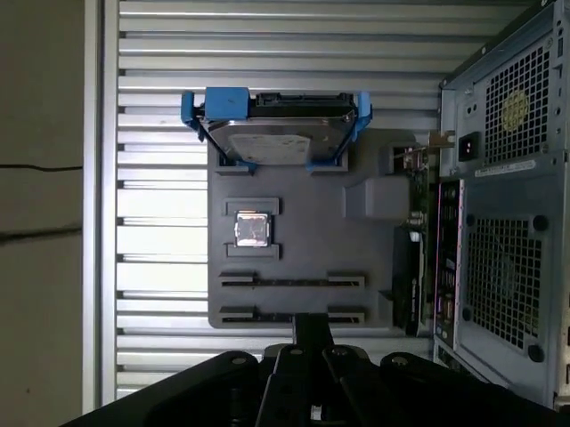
In this image, the depth of pixel (150, 33) is roughly 37 centimeters.
The distance between the lens and pixel (233, 326) is 36 centimeters.
As the crow flies, pixel (174, 227) to pixel (243, 173) is 10 centimeters.
